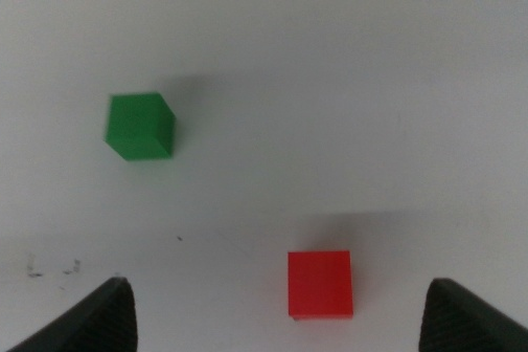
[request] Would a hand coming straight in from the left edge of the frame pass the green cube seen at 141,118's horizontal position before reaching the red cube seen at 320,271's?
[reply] Yes.
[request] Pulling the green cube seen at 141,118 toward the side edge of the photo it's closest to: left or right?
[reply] Left.
